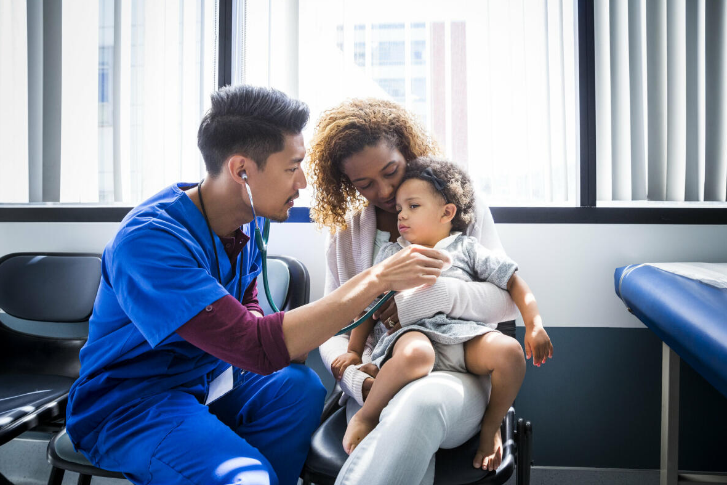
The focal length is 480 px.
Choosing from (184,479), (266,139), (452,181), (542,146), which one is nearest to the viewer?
(184,479)

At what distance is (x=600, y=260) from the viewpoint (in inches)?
68.0

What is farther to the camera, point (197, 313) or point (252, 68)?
point (252, 68)

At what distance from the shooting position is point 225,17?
1.92 m

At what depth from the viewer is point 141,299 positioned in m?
0.91

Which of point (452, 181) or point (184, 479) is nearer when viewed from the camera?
point (184, 479)

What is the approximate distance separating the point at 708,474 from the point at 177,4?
2.69 meters

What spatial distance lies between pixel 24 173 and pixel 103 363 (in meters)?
1.50

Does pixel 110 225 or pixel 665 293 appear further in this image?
pixel 110 225

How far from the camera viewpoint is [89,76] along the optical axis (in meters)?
2.05

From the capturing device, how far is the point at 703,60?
176cm

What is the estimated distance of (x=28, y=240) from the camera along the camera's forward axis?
2.01 meters

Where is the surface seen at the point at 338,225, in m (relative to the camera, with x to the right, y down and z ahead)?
(-0.07, -0.05, 1.45)

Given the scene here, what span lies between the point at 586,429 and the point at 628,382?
0.75 ft

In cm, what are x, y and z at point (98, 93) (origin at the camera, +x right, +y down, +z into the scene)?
(-114, -64, 205)

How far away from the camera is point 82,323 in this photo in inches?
75.9

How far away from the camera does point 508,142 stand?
1.84 meters

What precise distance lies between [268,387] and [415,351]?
1.44 feet

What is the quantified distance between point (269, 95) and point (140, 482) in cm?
87

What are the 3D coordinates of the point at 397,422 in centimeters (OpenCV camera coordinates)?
(7, 34, 91)

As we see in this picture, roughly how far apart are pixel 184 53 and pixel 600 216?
5.84ft

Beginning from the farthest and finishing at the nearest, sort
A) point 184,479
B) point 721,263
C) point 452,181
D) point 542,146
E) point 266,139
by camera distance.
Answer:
point 542,146 → point 721,263 → point 452,181 → point 266,139 → point 184,479

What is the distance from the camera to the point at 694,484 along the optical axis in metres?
1.45
